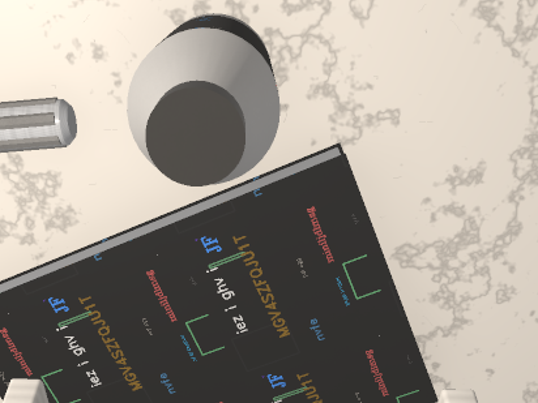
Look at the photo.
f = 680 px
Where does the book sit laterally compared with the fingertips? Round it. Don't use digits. left two centimetres
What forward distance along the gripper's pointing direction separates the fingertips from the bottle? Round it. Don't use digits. eight centimetres
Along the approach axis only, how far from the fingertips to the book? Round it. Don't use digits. fifteen centimetres
